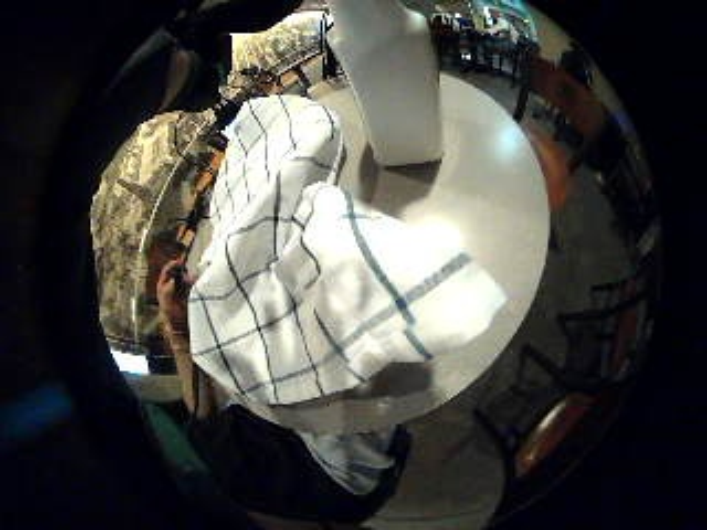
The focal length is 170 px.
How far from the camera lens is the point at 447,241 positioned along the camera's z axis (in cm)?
12.5

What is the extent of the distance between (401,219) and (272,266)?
13.3cm

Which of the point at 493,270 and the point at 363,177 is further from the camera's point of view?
the point at 363,177

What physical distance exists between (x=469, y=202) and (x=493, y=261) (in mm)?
55

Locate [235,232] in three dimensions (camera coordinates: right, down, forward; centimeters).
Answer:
(-11.5, -2.1, 13.2)

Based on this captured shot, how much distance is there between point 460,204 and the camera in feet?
0.418

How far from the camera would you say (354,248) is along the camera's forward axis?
3.58 inches

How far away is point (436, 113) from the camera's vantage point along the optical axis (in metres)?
0.093

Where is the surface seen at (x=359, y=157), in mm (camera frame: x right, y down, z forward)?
(0, -120, 186)

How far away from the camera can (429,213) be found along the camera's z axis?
13.6 centimetres

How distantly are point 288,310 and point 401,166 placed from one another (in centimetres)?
18.3

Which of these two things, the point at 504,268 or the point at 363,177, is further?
the point at 363,177

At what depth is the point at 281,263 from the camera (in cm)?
14.6

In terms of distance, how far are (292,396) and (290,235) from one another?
0.521 ft

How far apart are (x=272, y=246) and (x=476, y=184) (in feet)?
0.667

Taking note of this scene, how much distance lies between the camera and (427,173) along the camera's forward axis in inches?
5.75

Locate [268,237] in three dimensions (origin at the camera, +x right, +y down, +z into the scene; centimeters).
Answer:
(-8.8, -1.7, 14.9)

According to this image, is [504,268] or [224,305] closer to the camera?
[504,268]

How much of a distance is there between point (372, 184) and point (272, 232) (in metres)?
0.111

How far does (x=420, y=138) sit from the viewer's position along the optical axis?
11.4 centimetres

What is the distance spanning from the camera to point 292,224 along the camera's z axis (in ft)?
0.497
